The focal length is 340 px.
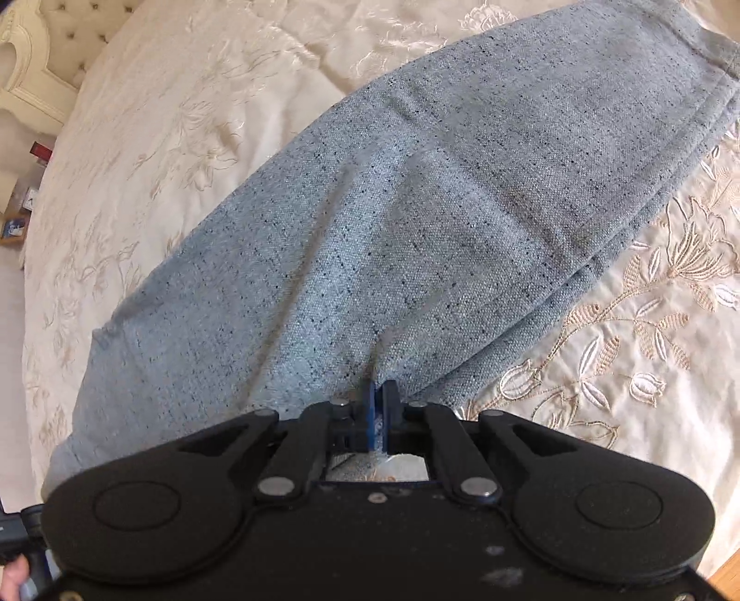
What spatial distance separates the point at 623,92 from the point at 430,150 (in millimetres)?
145

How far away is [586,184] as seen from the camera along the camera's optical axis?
143 mm

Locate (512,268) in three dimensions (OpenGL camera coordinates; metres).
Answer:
(0.061, 0.018, -0.149)

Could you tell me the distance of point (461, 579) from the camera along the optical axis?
0.118 feet

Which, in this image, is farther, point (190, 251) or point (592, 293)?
point (190, 251)

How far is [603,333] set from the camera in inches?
5.26

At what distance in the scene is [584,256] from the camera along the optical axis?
0.14 m

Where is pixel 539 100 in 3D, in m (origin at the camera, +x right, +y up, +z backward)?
(0.092, 0.117, -0.154)

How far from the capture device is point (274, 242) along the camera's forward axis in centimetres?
18.9

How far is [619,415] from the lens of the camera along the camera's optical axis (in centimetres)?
12.2

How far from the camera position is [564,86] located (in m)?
0.16

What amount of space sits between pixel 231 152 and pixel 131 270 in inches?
6.80

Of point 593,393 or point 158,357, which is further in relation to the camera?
point 158,357

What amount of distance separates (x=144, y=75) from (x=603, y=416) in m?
0.99

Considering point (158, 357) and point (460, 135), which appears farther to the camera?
point (158, 357)

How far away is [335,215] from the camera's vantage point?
0.18 metres

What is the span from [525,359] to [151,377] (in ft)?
0.80

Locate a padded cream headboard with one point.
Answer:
(33,60)
